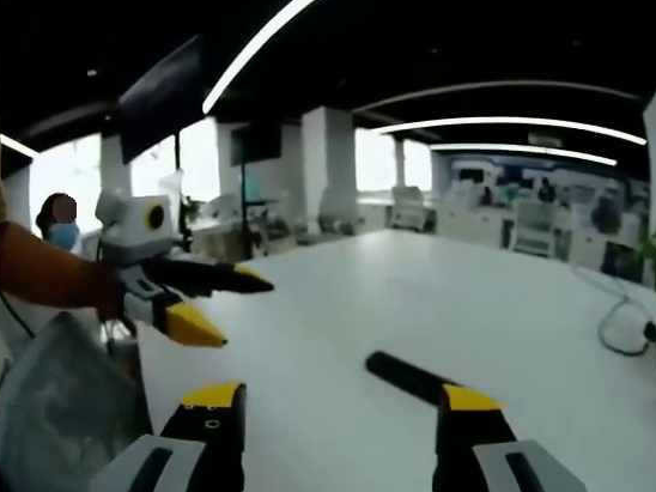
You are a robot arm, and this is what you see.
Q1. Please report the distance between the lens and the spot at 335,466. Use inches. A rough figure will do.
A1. The spot at 335,466 sits about 7 inches away.

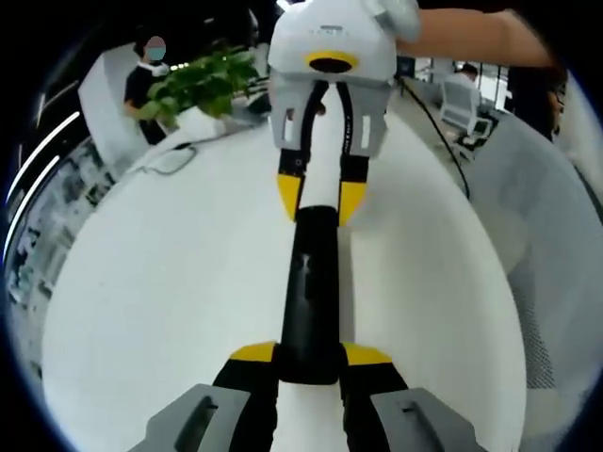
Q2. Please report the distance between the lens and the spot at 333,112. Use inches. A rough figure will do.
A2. The spot at 333,112 sits about 20 inches away.

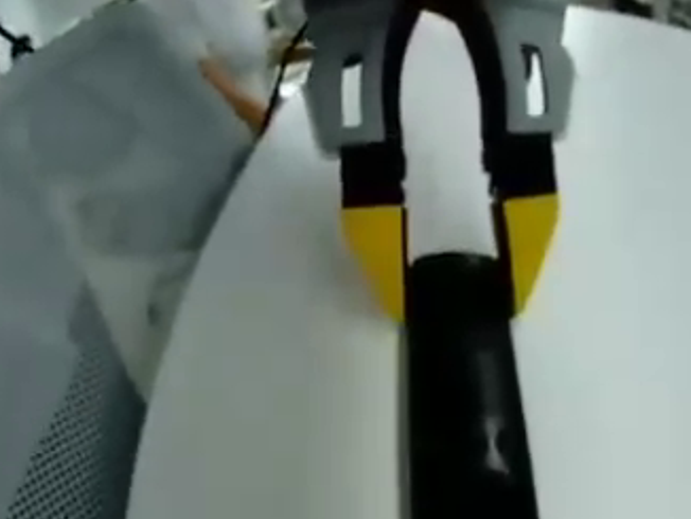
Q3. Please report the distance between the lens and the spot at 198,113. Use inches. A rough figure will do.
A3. The spot at 198,113 sits about 12 inches away.

